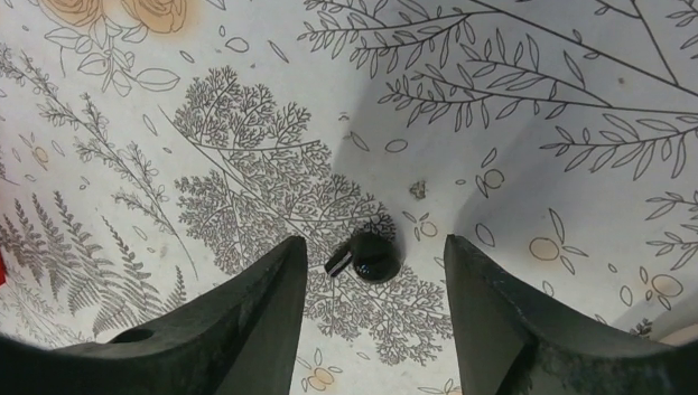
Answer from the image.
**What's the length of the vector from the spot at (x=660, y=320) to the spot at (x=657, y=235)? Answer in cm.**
2.9 cm.

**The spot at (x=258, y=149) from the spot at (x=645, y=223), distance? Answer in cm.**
12.2 cm.

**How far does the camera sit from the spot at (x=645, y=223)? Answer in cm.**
12.4 cm.

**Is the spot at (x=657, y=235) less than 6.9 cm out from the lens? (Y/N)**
N.

